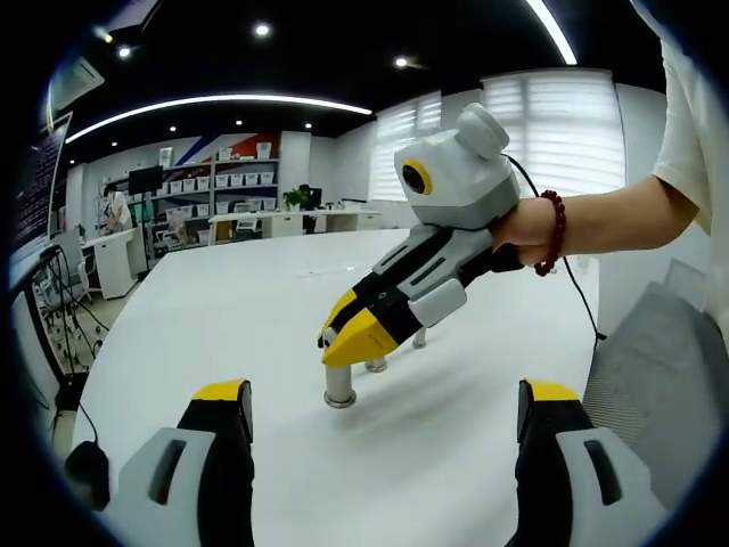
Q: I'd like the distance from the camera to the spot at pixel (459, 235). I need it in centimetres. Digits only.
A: 15.2
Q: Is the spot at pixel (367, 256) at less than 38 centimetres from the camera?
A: No
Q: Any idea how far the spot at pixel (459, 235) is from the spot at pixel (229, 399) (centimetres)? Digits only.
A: 15.8
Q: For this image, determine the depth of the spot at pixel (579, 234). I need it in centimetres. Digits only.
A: 14.2
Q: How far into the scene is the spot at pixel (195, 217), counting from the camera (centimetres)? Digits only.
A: 387.7
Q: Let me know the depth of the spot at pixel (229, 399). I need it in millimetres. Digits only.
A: 75
